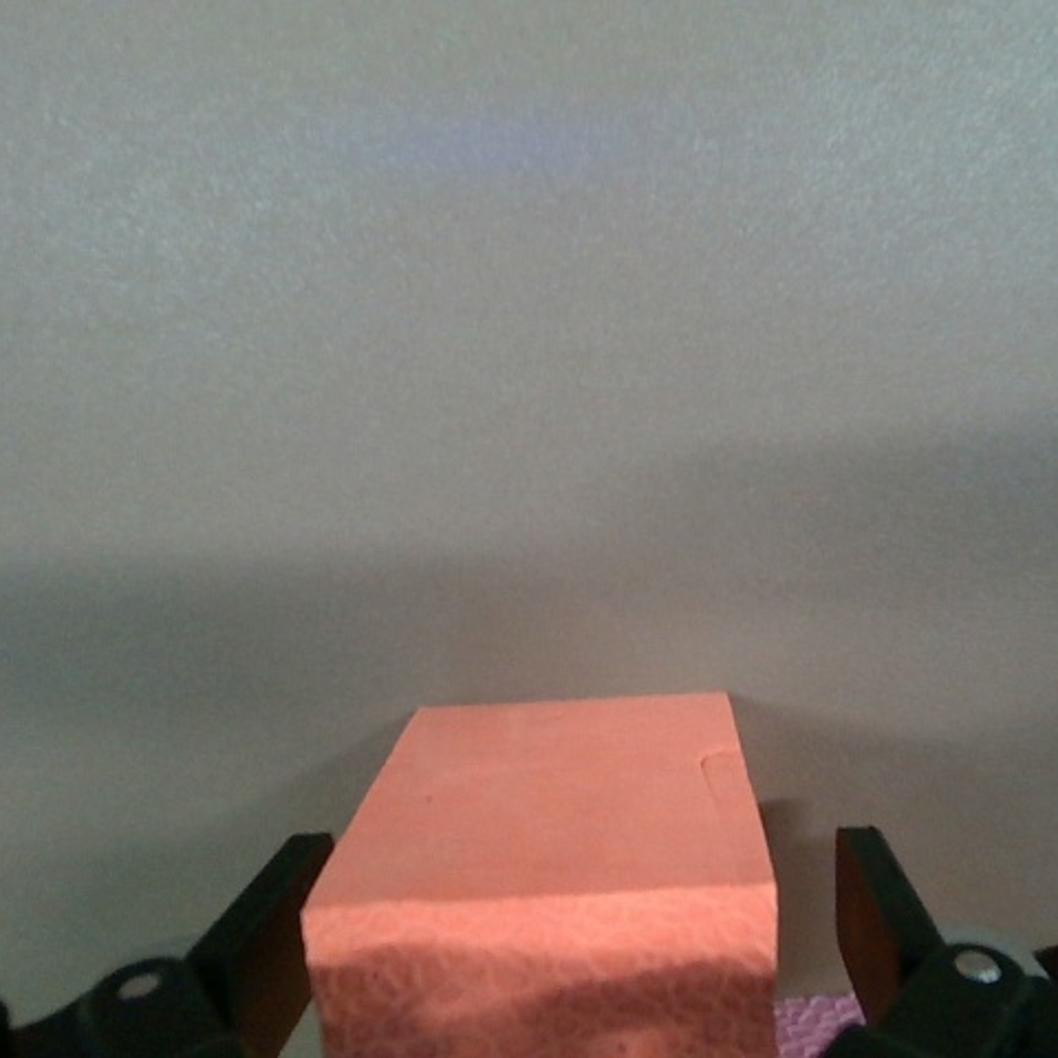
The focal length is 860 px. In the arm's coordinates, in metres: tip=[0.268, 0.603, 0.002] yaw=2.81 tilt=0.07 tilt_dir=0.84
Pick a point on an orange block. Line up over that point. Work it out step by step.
Orange block: at (543, 847)
Where the gripper would land: (592, 828)
Offset right in the image ≈ -0.002 m
Offset up in the image ≈ 0.025 m, ignoring height (the point only appears below the landing spot because of the viewpoint)
Image right, in the arm's axes = (cos(yaw), sin(yaw)) = (cos(2.81), sin(2.81)) = (-0.946, 0.326)
Image up, in the arm's axes = (-sin(yaw), cos(yaw)) = (-0.326, -0.946)
Move = offset right * image right + offset up * image up = -0.002 * (-0.946, 0.326) + 0.025 * (-0.326, -0.946) = (-0.006, -0.024) m
Target = tip + move = (0.268, 0.603) + (-0.006, -0.024) = (0.262, 0.579) m
Length of the move = sqrt((-0.006)^2 + (-0.024)^2) = 0.025 m
Already lined up (within 0.02 m)? 0.025 >= 0.02, so no
